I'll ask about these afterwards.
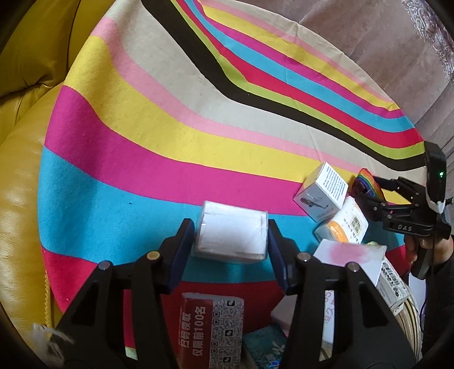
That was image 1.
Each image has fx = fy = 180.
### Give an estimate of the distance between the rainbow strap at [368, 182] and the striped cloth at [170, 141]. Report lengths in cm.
~26.8 cm

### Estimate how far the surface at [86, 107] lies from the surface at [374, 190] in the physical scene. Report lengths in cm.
~33.7 cm

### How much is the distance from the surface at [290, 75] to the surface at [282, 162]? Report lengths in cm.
~30.5 cm

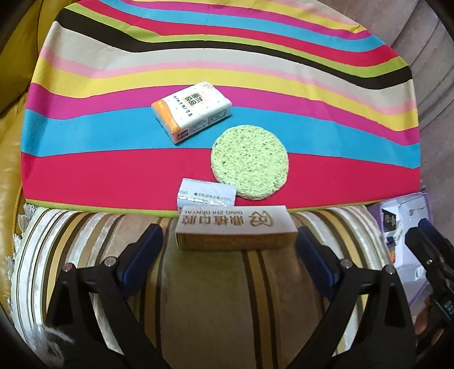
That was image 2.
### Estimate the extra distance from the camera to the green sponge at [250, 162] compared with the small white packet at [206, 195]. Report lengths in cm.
~3.1 cm

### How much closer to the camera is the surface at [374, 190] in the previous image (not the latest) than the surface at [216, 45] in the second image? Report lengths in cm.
8.4 cm

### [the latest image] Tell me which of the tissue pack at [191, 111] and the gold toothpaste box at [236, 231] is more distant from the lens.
The tissue pack

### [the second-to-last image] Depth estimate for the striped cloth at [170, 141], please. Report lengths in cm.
~16.2 cm

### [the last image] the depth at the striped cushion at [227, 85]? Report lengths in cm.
~22.2 cm

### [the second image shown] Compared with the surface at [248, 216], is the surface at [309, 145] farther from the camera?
Yes

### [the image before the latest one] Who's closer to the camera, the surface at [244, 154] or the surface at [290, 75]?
The surface at [244, 154]

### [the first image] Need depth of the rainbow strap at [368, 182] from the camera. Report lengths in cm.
~19.6 cm

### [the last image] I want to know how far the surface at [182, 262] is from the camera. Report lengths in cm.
~9.6 cm

